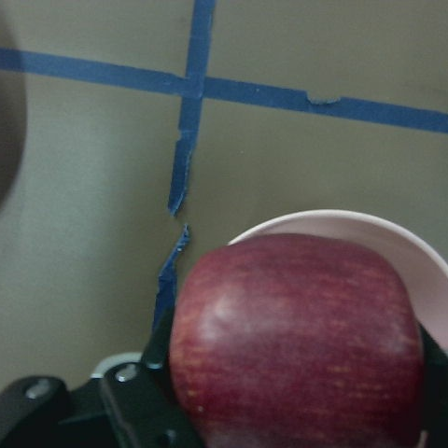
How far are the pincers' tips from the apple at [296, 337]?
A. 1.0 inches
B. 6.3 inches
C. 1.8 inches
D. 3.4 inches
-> C.
